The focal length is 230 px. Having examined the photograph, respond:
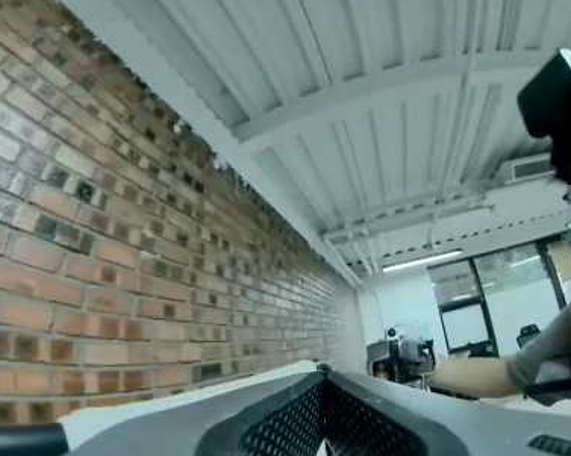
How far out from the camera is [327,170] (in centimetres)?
187.8

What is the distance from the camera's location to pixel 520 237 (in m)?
2.884

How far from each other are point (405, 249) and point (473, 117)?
2.522 meters

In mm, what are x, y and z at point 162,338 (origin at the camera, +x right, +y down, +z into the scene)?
(-336, 282, 542)

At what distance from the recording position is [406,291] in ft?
11.136

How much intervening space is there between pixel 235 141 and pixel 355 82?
0.741m

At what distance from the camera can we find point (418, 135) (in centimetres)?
152.7

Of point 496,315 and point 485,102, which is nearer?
point 485,102

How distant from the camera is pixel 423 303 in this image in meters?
3.210

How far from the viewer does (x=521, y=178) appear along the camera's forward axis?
4.562ft

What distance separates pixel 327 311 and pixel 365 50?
6.358 ft

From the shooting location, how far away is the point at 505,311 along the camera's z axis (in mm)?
2692

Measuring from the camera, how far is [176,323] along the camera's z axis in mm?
601

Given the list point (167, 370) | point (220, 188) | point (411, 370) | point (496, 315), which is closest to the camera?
point (411, 370)

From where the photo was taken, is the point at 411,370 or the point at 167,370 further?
the point at 167,370

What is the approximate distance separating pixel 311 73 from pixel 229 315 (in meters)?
1.291

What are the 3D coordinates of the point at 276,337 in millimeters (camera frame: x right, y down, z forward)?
(-56, 535, 1053)

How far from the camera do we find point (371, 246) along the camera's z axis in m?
2.864

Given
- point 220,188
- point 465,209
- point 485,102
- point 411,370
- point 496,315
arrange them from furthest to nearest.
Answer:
point 496,315
point 465,209
point 485,102
point 220,188
point 411,370

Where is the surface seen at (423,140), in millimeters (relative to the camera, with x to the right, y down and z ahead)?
(1042, -721, 1564)

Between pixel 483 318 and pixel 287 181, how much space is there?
3.933 meters

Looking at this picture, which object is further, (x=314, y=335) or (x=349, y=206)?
(x=349, y=206)

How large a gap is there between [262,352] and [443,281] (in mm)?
3749
